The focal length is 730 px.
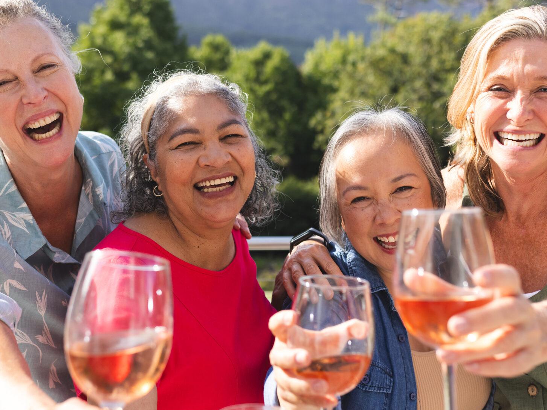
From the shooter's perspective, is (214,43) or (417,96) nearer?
(417,96)

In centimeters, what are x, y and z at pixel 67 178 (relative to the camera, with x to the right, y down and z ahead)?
(-64, -8, 227)

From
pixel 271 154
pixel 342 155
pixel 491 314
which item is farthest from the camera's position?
pixel 271 154

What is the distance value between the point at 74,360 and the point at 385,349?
1.09m

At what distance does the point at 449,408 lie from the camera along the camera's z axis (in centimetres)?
120

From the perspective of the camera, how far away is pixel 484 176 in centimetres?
236

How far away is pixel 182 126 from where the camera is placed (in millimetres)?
2153

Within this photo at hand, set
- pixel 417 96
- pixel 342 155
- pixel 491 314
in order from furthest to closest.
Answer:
1. pixel 417 96
2. pixel 342 155
3. pixel 491 314

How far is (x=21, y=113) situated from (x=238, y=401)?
40.1 inches

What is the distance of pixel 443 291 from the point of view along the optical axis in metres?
1.11

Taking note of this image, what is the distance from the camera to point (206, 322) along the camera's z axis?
6.79 feet

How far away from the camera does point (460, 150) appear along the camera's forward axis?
246cm

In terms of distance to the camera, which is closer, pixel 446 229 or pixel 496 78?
pixel 446 229

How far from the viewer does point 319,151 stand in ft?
109

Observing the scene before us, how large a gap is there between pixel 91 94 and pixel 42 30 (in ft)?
82.0

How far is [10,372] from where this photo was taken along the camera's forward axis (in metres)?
1.24

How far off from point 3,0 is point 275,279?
3.83ft

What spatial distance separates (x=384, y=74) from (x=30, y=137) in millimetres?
24082

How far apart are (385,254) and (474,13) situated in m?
51.0

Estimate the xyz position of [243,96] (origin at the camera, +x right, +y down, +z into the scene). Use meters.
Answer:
(-0.10, -0.36, 2.43)

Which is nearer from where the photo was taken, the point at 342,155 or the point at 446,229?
the point at 446,229

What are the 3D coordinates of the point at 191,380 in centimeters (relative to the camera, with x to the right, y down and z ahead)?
(-22, 47, 197)

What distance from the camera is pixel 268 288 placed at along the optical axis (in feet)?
53.8
